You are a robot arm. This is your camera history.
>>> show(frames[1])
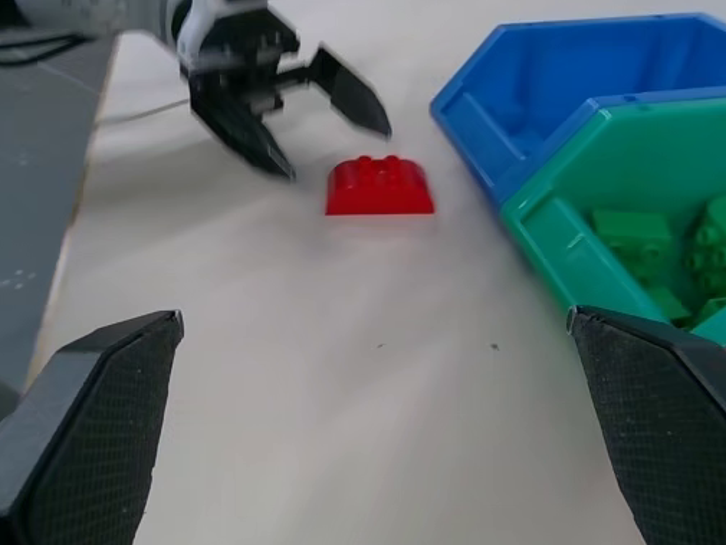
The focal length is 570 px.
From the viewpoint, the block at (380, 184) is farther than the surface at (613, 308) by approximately 9.8 cm.
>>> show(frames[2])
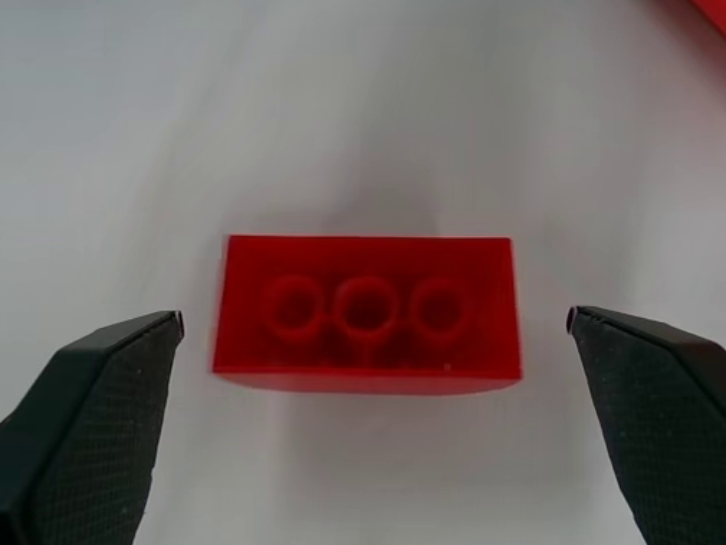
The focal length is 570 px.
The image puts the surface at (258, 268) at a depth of 12.9 cm.
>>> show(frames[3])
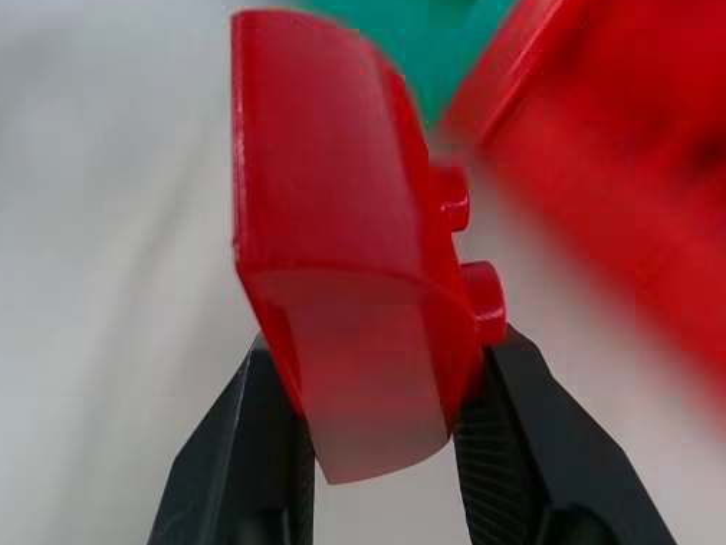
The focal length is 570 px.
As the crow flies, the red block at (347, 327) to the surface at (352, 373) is 0.7 cm.
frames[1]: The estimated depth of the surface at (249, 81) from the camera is 34.1 cm.
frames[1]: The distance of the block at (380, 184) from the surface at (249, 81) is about 10.4 cm.
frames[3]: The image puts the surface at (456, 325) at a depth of 6.3 cm.
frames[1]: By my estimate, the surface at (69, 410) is 6.3 cm from the camera.
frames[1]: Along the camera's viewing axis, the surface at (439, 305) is 28.4 cm out.
